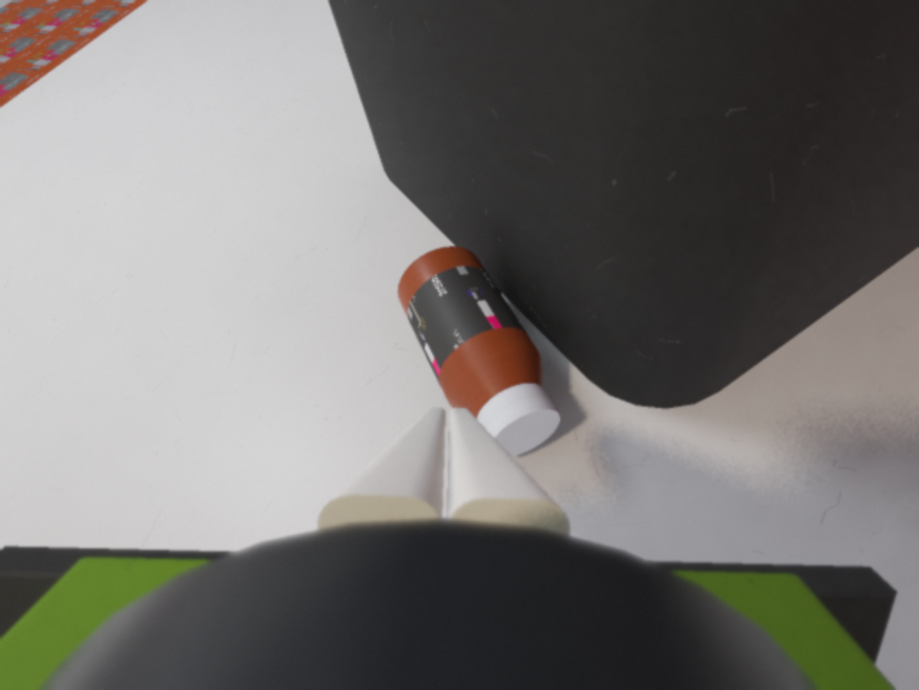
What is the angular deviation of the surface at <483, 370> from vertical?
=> 60 deg.
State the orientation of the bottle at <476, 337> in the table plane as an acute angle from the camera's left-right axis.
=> 67 deg.
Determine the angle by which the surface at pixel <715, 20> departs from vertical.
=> 0 deg.
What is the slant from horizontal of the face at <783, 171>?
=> 90 deg.
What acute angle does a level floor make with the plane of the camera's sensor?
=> 37 deg.
